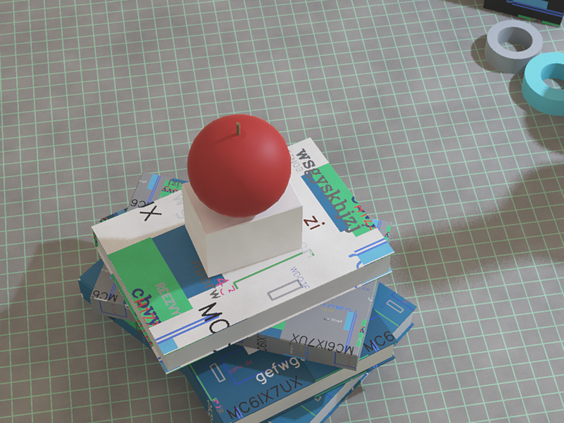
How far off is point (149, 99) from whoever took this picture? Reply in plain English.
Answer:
114.4 cm from the camera.
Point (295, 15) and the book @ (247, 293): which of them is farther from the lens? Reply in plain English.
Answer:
The more distant is point (295, 15).
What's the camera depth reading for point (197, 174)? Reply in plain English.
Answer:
Around 84.5 cm.
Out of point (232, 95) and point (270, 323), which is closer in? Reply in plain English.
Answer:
Point (270, 323) is closest.
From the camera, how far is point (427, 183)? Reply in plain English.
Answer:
Its depth is about 108.6 cm.
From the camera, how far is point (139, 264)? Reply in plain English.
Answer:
Close to 91.7 cm.
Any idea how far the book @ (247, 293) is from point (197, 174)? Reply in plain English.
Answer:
Looks like 10.4 cm.
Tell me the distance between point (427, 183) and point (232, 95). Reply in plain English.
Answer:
My estimate is 19.4 cm.
